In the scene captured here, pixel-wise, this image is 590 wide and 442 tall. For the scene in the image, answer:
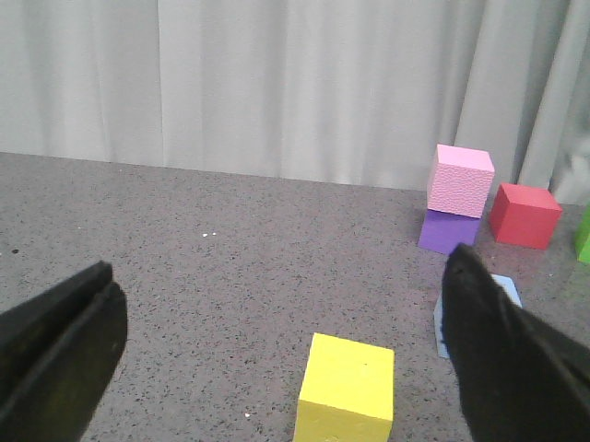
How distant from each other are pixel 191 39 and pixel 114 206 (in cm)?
25.0

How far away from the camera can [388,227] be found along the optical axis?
0.606 meters

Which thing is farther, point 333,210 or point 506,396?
point 333,210

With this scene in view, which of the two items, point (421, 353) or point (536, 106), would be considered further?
point (536, 106)

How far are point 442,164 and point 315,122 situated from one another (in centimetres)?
23.2

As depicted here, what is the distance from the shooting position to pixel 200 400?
352 mm

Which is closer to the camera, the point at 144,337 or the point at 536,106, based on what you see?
the point at 144,337

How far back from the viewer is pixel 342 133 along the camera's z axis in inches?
26.98

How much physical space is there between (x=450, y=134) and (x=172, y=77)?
0.415 metres

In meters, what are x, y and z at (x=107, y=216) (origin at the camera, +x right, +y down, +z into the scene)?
(-0.237, 0.021, 0.573)

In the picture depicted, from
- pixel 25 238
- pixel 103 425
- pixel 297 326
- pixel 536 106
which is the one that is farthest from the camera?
pixel 536 106

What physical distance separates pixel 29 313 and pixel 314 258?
468mm

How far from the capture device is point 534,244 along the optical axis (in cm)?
58.7

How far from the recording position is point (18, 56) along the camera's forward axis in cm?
65.2

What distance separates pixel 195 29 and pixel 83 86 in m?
0.193

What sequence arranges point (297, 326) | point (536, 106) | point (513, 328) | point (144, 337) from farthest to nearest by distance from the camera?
point (536, 106) → point (297, 326) → point (144, 337) → point (513, 328)

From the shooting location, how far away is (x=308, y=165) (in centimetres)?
71.1

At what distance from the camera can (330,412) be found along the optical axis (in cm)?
28.8

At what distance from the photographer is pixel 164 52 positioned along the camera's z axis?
2.076 ft

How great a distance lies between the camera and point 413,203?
677mm

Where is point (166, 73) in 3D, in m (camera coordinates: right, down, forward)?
(-0.184, -0.181, 0.646)

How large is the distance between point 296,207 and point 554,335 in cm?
56.5

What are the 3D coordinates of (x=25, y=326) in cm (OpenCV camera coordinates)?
(-3.9, 1.8, 6.6)
